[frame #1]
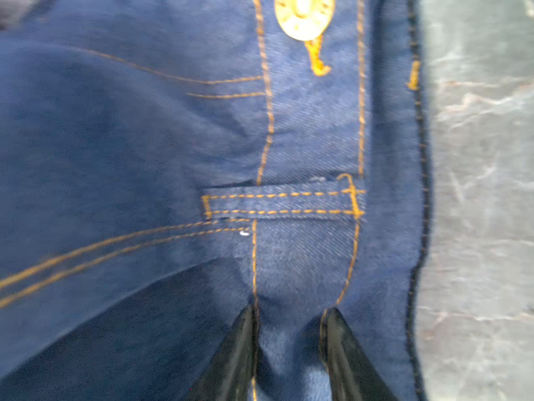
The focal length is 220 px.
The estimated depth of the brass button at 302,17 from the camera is 8.2 cm.
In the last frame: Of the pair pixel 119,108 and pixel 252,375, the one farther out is pixel 252,375.
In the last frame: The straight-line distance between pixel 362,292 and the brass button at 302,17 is 10.0 cm.
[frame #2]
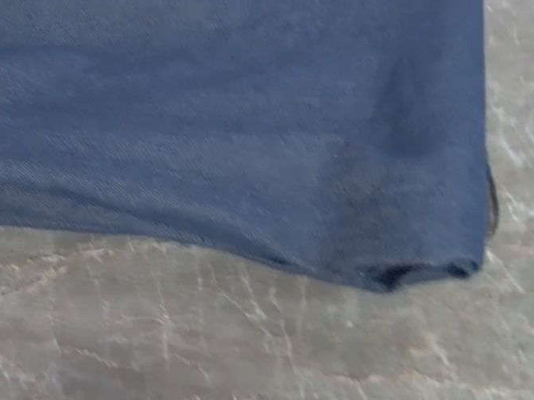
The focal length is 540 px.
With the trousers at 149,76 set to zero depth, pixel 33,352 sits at -6.5 cm.
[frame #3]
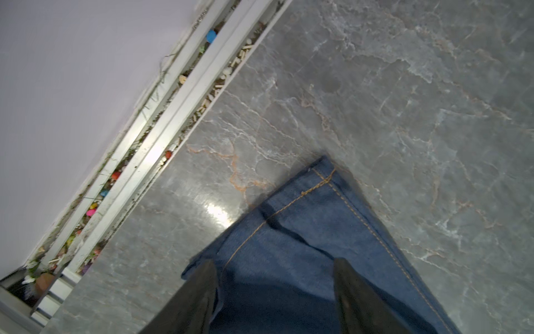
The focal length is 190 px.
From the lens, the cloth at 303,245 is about 16.0 cm away.
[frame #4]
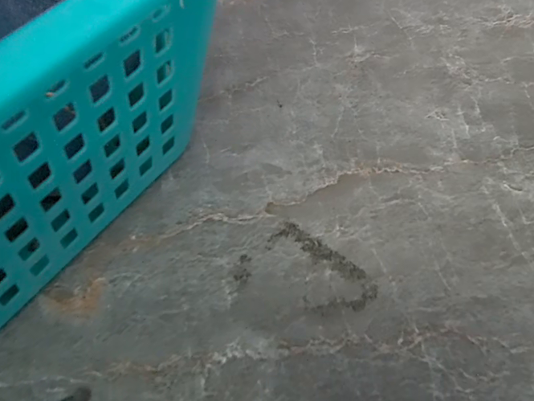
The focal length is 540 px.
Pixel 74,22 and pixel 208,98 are 12.9 cm apart.
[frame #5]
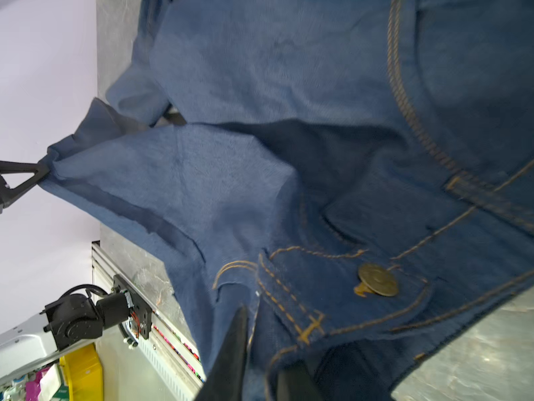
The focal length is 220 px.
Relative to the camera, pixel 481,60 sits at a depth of 14.3 cm.
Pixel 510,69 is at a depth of 13.7 cm.
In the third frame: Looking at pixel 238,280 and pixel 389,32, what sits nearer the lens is pixel 389,32.
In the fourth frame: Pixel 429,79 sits 23.2 cm from the camera.
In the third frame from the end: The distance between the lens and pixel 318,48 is 13.7 cm.
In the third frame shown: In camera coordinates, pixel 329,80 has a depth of 14.1 cm.
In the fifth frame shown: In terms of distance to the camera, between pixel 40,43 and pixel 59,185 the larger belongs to pixel 40,43.
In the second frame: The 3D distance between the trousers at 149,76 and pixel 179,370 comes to 13.2 cm.
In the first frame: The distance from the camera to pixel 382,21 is 7.7 cm.
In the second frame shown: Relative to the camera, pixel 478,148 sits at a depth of 22.6 cm.
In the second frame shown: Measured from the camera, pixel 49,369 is 18.8 cm away.
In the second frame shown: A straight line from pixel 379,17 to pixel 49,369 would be 21.0 cm long.
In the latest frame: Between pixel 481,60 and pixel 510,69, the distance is 1.5 cm.
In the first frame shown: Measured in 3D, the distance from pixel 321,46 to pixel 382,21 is 2.4 cm.
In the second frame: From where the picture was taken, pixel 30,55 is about 25.3 cm away.
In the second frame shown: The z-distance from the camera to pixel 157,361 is 19.6 cm.
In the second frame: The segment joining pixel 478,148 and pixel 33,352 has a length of 18.2 cm.
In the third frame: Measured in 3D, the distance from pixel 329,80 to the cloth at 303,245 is 12.7 cm.
